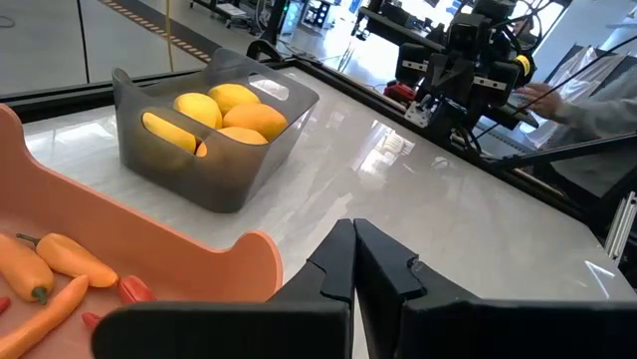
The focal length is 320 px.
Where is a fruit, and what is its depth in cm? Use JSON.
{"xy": [195, 105], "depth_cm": 32.4}
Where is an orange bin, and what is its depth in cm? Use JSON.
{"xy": [191, 272], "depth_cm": 19.5}
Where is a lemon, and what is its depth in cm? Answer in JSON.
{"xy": [231, 95], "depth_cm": 38.2}
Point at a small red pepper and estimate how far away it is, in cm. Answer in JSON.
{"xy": [133, 290], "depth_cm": 19.0}
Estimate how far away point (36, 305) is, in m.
0.175
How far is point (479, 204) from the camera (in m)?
0.527
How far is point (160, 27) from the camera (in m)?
3.374
